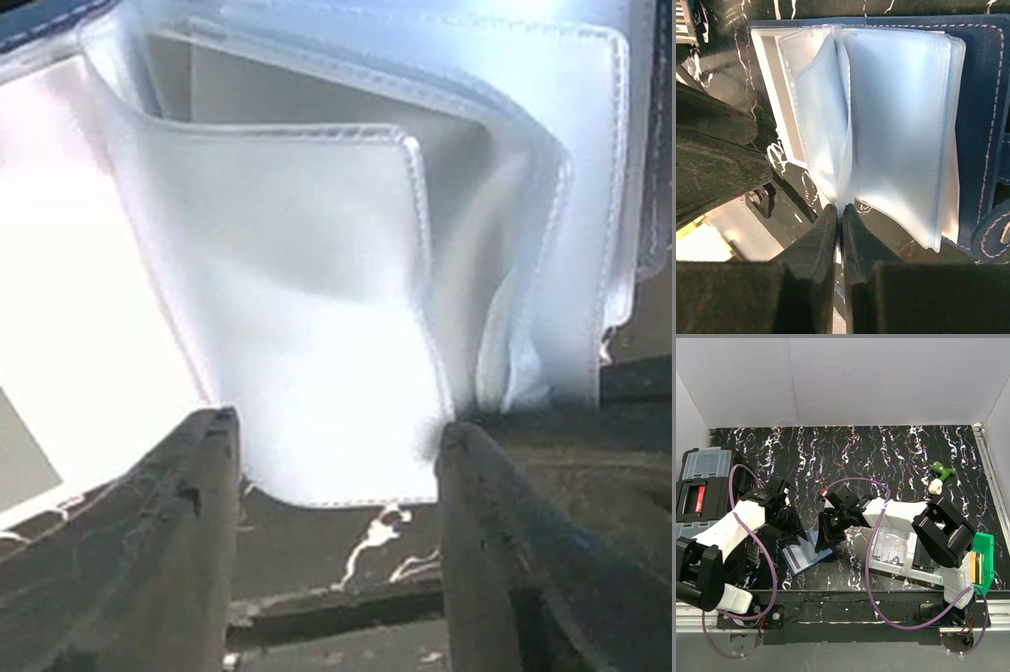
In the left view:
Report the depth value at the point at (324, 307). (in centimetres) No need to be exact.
15 cm
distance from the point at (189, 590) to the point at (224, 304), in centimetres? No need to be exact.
5 cm
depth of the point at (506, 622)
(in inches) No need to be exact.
4 in
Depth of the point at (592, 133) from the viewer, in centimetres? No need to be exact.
15 cm
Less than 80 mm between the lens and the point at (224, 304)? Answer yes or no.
No
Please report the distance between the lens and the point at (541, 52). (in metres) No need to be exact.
0.15 m
